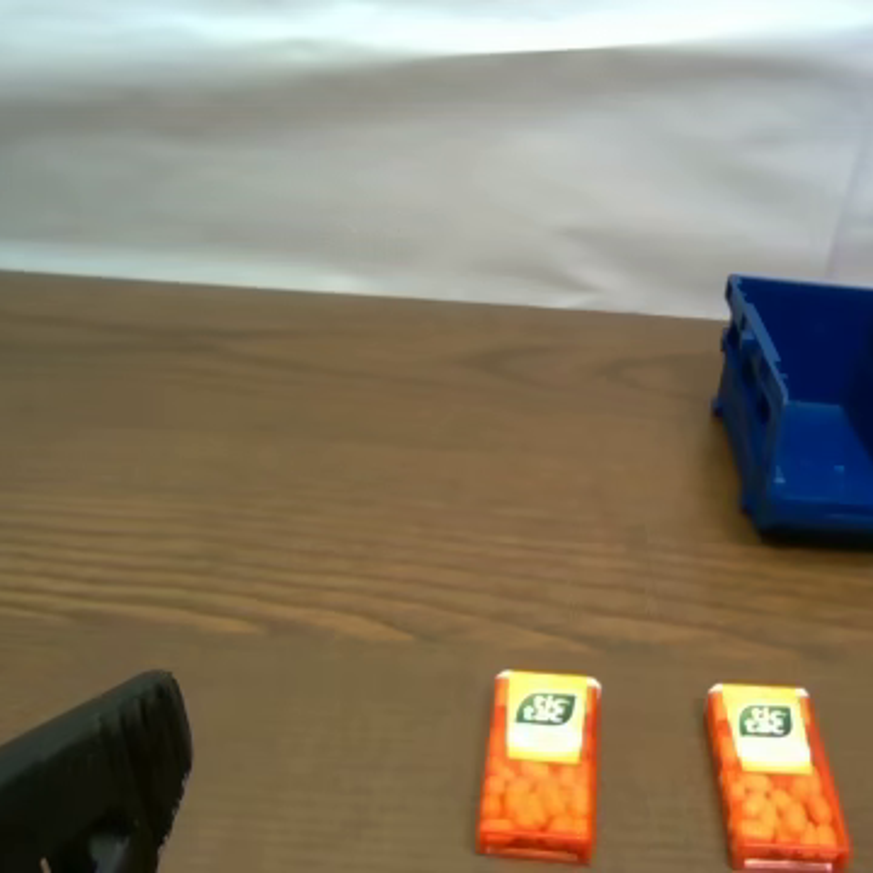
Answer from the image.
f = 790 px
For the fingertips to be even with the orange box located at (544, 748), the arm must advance 121 mm.
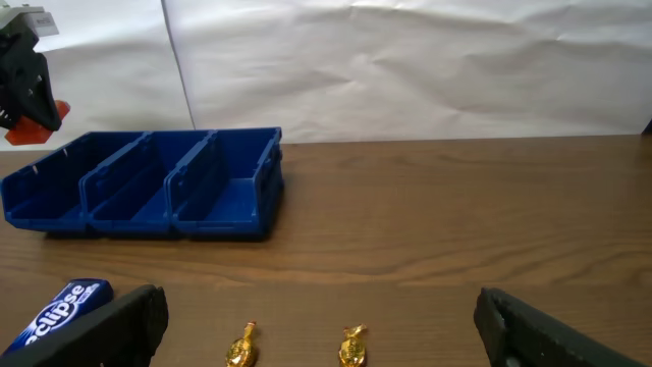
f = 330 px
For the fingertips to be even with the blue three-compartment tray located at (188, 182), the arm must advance 265 mm.
